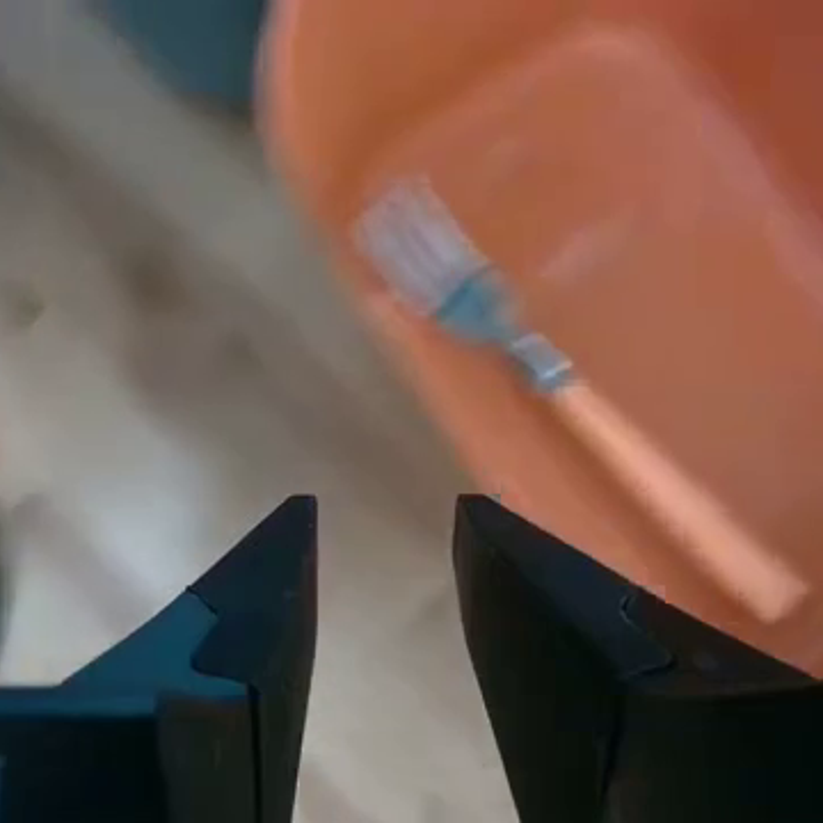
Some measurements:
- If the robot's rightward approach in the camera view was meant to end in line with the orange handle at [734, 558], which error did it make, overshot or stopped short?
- Stopped short.
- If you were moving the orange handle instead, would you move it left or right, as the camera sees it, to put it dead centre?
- Left.
